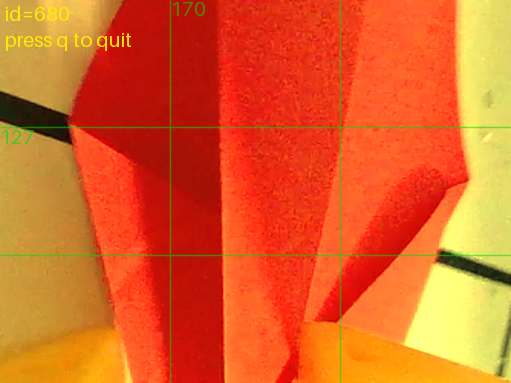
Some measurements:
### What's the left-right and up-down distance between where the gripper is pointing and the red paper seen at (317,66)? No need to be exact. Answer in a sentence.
The lateral and vertical move bringing the gripper in line with the red paper seen at (317,66) is 0.02 m right and 0.03 m up.

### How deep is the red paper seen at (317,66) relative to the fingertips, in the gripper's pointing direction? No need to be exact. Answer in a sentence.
The forward offset of the red paper seen at (317,66) from the gripper's fingertips along the gripper's pointing direction is 0.04 m.

